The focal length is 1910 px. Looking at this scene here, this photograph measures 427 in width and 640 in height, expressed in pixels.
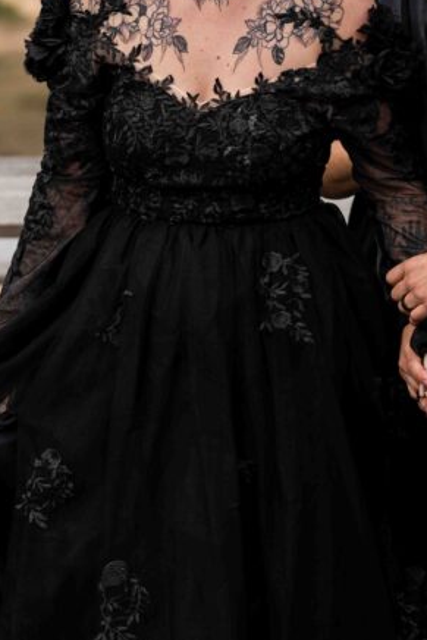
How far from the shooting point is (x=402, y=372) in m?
3.22

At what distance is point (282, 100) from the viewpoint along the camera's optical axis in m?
3.16

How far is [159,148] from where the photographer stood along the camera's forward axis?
3.16 meters

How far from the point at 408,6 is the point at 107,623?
1.14m

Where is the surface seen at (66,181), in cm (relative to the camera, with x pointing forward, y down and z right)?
(338, -24, -26)

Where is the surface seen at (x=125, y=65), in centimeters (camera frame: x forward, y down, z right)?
(323, -43, -15)

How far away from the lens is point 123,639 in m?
3.15

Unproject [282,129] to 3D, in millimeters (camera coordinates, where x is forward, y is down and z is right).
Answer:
(3152, -314, 114)

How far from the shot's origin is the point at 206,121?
3.14m

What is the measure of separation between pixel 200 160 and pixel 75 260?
0.32 metres

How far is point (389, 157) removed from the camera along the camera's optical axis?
321 centimetres

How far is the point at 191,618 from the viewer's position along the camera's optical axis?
3.11 meters

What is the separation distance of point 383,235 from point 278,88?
32 cm

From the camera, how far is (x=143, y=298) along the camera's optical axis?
3.21 m

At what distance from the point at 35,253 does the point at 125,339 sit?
30cm

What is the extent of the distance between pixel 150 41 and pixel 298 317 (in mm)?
528

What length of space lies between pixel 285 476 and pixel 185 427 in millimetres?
182

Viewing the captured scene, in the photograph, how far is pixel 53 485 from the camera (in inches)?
127
